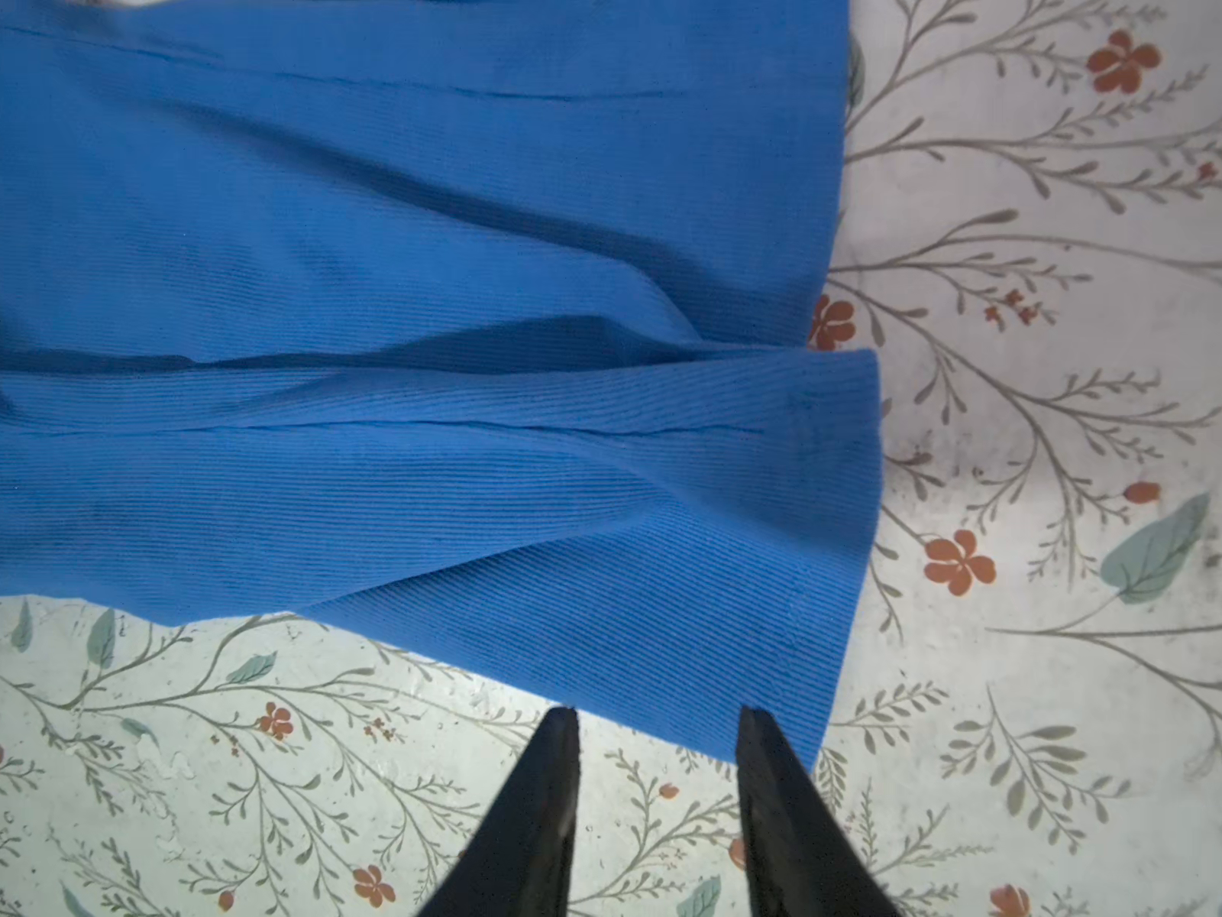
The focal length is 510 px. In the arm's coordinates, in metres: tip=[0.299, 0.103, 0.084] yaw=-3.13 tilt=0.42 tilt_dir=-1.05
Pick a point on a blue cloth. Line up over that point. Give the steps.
Blue cloth: at (376, 278)
Spot straight below the gripper: (698, 599)
Offset right in the image ≈ -0.098 m
Offset up in the image ≈ 0.092 m
Image right, in the arm's axes = (cos(yaw), sin(yaw)) = (cos(-3.13), sin(-3.13)) = (-1.000, -0.012)
Image up, in the arm's axes = (-sin(yaw), cos(yaw)) = (0.012, -1.000)
Move = offset right · image right + offset up · image up = -0.098 · (-1.000, -0.012) + 0.092 · (0.012, -1.000) = (0.099, -0.091) m
Goal = tip + move = (0.299, 0.103) + (0.099, -0.091) = (0.398, 0.012) m
Distance to move = √(0.099² + (-0.091)²) = 0.134 m
Lined up already (within 0.02 m)? 0.134 ≥ 0.02, so no
